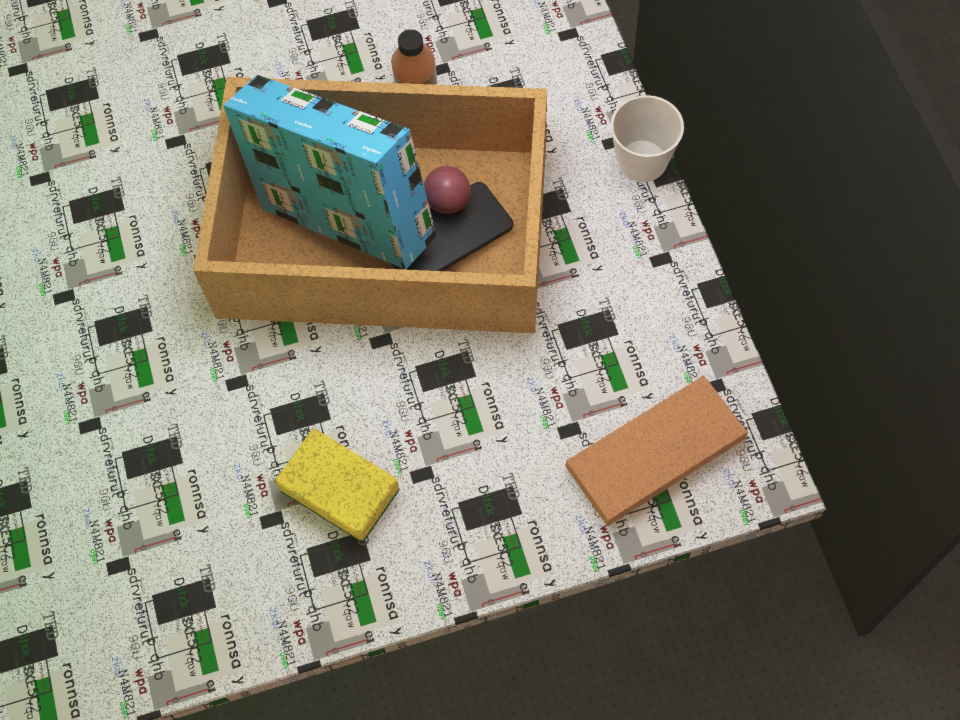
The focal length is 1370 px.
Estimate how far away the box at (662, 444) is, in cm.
156.7
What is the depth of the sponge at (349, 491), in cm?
153.6
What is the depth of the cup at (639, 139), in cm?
163.1
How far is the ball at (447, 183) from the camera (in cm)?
160.3
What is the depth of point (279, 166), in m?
1.57
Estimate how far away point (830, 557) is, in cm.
238.1
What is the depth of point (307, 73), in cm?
177.2
